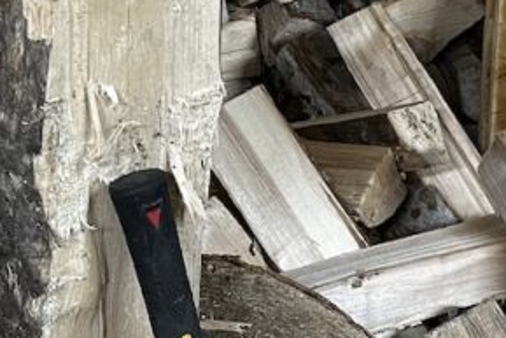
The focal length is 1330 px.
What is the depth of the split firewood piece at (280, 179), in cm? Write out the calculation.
Edge pixels: (224, 105), (327, 261)
Real size ~ 31.0 cm
Size in pixels = sqrt((327 - 224)**2 + (261 - 105)**2) = 187 px
Distance = focal length * real size / size in pixels = 1330 * 31.0 / 187 = 220.5 cm
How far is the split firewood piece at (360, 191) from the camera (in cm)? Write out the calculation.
Edge pixels: (320, 140), (378, 230)
Real size ~ 18.6 cm
Size in pixels = sqrt((378 - 320)**2 + (230 - 140)**2) = 107 px
Distance = focal length * real size / size in pixels = 1330 * 18.6 / 107 = 231.2 cm
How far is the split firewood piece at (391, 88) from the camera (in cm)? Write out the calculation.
Edge pixels: (347, 16), (484, 217)
Real size ~ 43.0 cm
Size in pixels = sqrt((484 - 347)**2 + (217 - 16)**2) = 243 px
Distance = focal length * real size / size in pixels = 1330 * 43.0 / 243 = 235.3 cm
